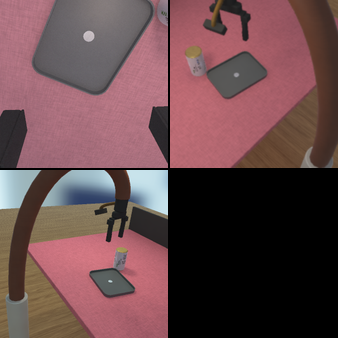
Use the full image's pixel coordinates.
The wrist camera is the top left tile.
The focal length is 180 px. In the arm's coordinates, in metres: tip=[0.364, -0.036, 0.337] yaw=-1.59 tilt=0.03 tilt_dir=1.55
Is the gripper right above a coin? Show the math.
Coin: at (89, 36)
Spot straight below the gripper: (81, 30)
Error right in the image ≈ 0.013 m
Error up in the image ≈ -0.010 m
Image right, in the arm's axes = (cos(yaw), sin(yaw)) = (cos(-1.59), sin(-1.59)) = (-0.019, -1.000)
Image up, in the arm's axes = (-sin(yaw), cos(yaw)) = (1.000, -0.019)
Move = error right · image right + error up · image up = 0.013 · (-0.019, -1.000) + (-0.010) · (1.000, -0.019) = (-0.010, -0.013) m
Target = tip + move = (0.364, -0.036) + (-0.010, -0.013) = (0.354, -0.049) m
Distance to move = √((-0.010)² + (-0.013)²) = 0.016 m
Lined up (within 0.02 m)? 0.016 < 0.02, so yes
